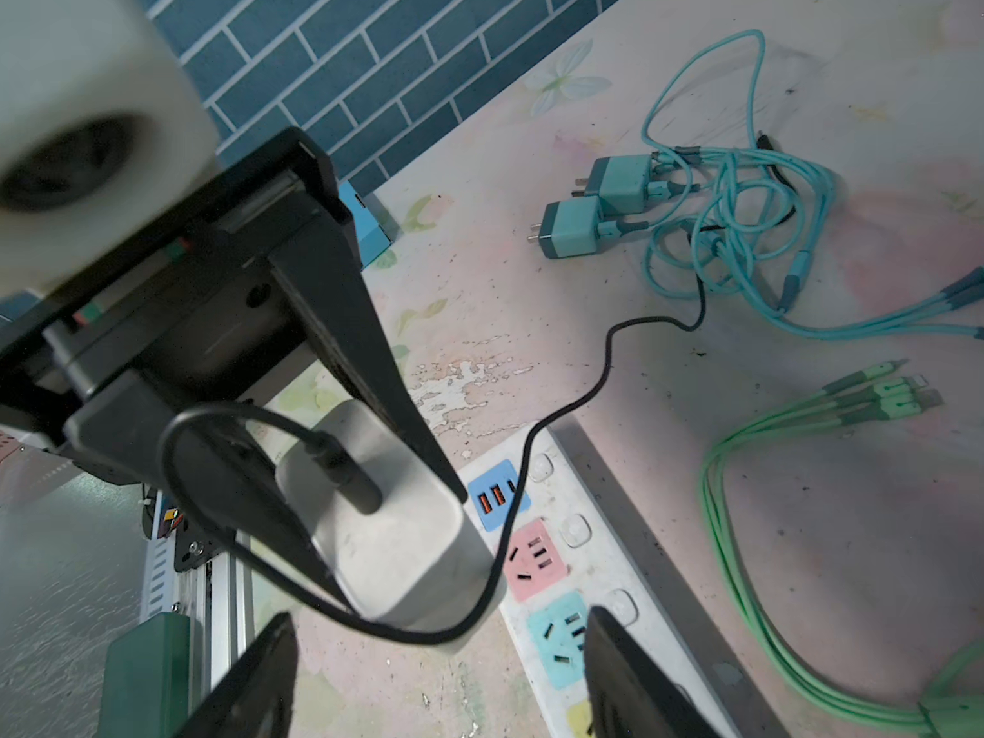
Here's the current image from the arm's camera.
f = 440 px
**Question:** Does the pink socket located at 536,560 miss out on being the less distant of it and the white plug located at 391,547 from the lens?
**Answer:** Yes

**Question:** Suppose a depth-based mist overlay is applied to the picture. Which of the blue USB block located at 496,497 or the white plug located at 391,547 would be hidden less by the mist?
**Answer:** The white plug

